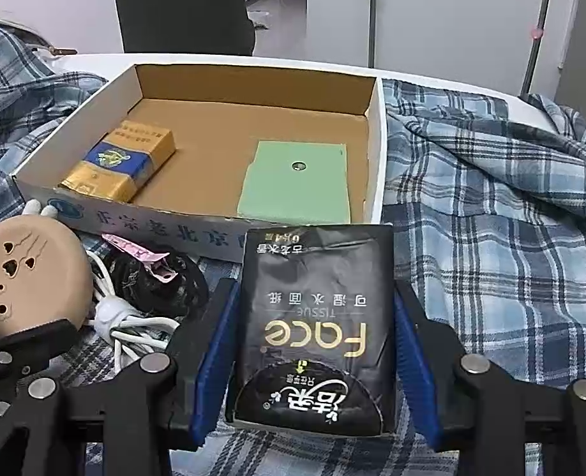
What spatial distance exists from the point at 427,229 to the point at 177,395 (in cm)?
19.4

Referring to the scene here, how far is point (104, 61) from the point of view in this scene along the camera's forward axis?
0.471 metres

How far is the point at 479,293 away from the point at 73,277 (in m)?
0.221

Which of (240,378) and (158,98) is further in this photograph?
(158,98)

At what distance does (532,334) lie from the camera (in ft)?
0.597

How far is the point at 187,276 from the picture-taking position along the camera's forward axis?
0.642ft

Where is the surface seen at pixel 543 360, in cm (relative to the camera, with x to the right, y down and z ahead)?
(13.2, 7.0, 17.2)

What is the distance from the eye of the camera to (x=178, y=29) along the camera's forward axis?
98.2cm

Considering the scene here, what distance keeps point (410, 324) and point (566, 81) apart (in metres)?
1.330

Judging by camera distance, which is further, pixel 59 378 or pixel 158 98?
pixel 158 98

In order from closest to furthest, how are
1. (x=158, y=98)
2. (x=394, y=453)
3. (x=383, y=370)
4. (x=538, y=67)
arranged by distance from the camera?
(x=383, y=370) < (x=394, y=453) < (x=158, y=98) < (x=538, y=67)

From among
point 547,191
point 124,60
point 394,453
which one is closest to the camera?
point 394,453

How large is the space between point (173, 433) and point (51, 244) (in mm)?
159

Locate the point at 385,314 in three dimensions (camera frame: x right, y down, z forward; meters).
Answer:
(0.026, 0.022, 0.108)

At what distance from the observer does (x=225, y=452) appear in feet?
0.498

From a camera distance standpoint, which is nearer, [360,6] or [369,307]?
[369,307]

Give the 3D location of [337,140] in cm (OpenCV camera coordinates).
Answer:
(3.6, -7.8, 30.9)

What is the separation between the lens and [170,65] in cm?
33.2

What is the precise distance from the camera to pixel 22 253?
0.583 feet

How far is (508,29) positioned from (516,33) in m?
0.031

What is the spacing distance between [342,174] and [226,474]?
8.02 inches

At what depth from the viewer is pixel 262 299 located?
4.58 inches

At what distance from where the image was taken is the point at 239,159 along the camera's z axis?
0.293 m
